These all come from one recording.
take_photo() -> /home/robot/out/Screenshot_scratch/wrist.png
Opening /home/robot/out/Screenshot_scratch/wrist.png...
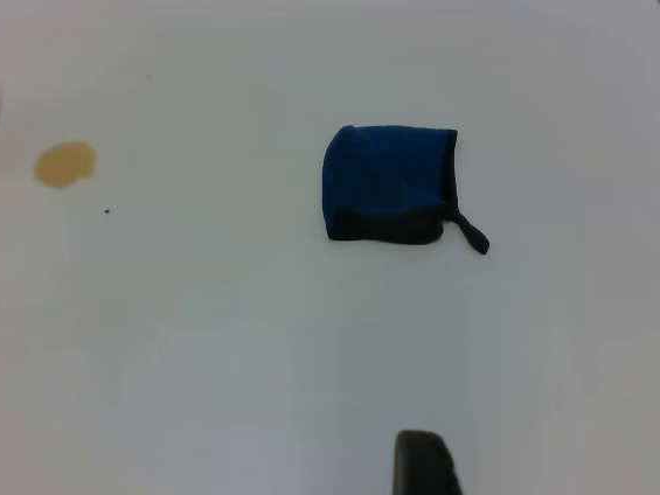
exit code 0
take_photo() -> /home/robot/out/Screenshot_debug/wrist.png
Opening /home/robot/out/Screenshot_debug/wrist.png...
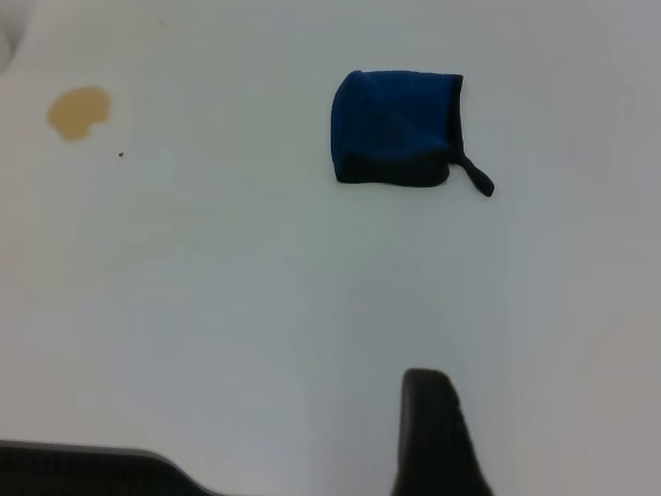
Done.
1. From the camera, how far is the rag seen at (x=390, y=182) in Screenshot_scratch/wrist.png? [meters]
Approx. 0.609m
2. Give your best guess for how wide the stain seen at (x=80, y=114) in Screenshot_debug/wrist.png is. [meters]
Approx. 0.061m
